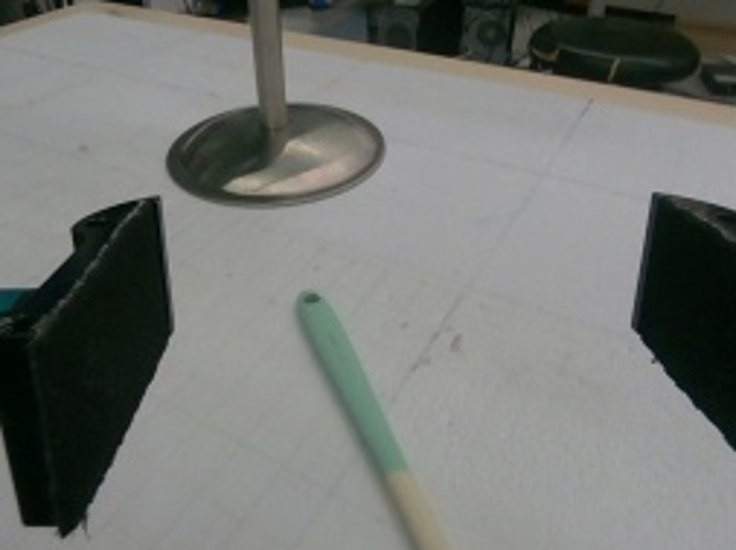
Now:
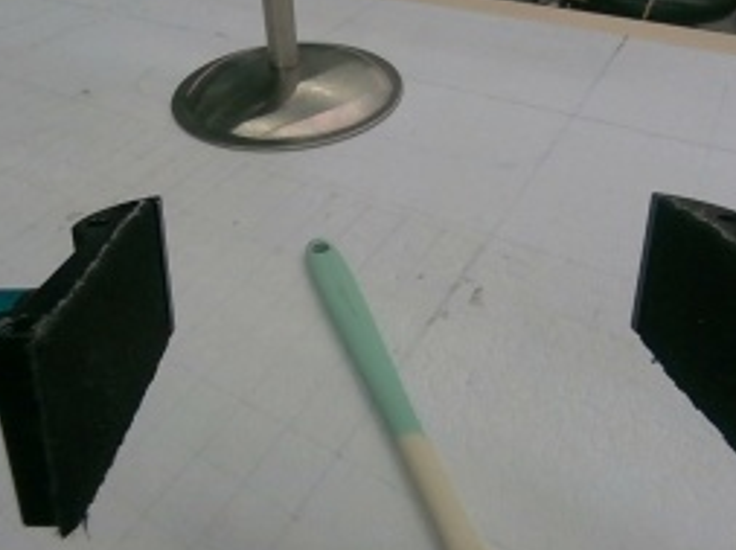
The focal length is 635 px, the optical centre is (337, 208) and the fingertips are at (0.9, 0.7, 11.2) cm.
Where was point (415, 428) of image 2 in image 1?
[402, 466]
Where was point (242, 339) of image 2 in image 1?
[239, 384]
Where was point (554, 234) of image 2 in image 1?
[526, 285]
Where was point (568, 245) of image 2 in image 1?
[540, 296]
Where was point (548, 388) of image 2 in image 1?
[523, 428]
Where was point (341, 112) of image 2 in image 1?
[328, 170]
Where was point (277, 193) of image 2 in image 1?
[269, 247]
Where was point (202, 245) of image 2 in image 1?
[198, 297]
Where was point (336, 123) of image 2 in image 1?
[322, 181]
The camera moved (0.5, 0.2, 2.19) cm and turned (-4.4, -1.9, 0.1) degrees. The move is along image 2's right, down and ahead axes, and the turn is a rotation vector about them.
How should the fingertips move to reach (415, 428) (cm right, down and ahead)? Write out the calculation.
In image 1: (402, 466)
Lens distortion: small
With the camera's turn undone = (402, 466) rotated by (4.4, 1.9, -0.1) degrees = (422, 412)
Disparity in y = 412 - 428 = -16 px
Pixels from centre = 412 - 208 = 204 px
Depth = (focal length * move down - pixels from centre * move ahead) / disparity = (635 * 0.2 - 204 * 2.19) / (-16) = (127 - 446.76) / (-16) = -319.76 / (-16) = 20.0 cm
Right of the camera = (x - centre x) * depth / focal length = (415 - 337) * 20.0 / 635 = 2.5 cm
Down from the camera = (y - centre y) * depth / focal length = (428 - 208) * 20.0 / 635 = 6.9 cm
From the fingertips = (right, down, depth) - fingertips = (2.5, 6.9, 20.0) - (0.9, 0.7, 11.2) = (1.6, 6.2, 8.8) cm
Between the fingers? no
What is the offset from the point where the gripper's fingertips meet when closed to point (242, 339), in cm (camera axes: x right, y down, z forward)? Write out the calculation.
In image 1: (239, 384)
Lens distortion: small
With the camera's turn undone = (239, 384) rotated by (4.4, 1.9, -0.1) degrees = (262, 332)
Disparity in x = 262 - 242 = 20 px
Pixels from centre = 262 - 337 = -75 px
Depth = (focal length * move right - pixels from centre * move ahead) / disparity = (635 * 0.5 - (-75) * 2.19) / 20 = (317.5 - (-164.25)) / 20 = 481.75 / 20 = 24.1 cm
Right of the camera = (x - centre x) * depth / focal length = (242 - 337) * 24.1 / 635 = -3.6 cm
Down from the camera = (y - centre y) * depth / focal length = (339 - 208) * 24.1 / 635 = 5.0 cm
From the fingertips = (right, down, depth) - fingertips = (-3.6, 5.0, 24.1) - (0.9, 0.7, 11.2) = (-4.5, 4.3, 12.9) cm
Between the fingers? no
